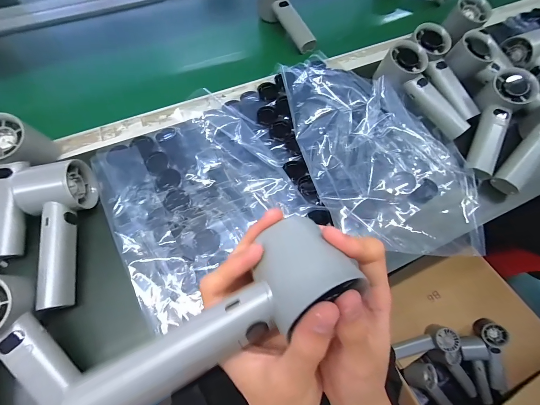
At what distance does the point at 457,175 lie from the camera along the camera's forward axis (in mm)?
327

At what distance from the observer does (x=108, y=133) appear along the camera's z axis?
37.2 centimetres

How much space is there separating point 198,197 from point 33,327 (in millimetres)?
194

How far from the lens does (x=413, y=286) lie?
94.5cm

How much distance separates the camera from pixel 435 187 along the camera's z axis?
0.33 metres

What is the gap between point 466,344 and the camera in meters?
0.65

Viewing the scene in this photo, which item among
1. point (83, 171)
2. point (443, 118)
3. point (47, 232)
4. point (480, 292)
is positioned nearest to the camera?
point (47, 232)

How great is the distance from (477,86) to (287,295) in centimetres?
45.6

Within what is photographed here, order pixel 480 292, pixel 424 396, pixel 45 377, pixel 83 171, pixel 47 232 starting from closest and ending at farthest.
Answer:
pixel 45 377
pixel 47 232
pixel 83 171
pixel 424 396
pixel 480 292

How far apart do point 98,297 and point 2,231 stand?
123 mm

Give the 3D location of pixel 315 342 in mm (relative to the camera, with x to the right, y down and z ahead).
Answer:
(24, 72, 133)

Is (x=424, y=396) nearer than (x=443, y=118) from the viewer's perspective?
No

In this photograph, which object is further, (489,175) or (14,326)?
(489,175)

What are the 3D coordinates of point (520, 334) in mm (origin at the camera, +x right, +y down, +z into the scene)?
(703, 371, 712)

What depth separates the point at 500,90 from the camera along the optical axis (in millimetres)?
346

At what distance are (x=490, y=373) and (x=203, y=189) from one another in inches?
32.48

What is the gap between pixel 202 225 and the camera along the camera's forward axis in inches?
11.95

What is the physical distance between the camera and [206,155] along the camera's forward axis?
0.34 m

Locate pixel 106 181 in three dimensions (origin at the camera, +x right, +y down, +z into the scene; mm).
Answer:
(-197, -26, 317)

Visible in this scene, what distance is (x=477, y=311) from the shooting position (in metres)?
0.80

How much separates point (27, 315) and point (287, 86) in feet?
1.27

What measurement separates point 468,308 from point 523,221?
1.039 ft

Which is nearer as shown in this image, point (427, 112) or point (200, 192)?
point (200, 192)
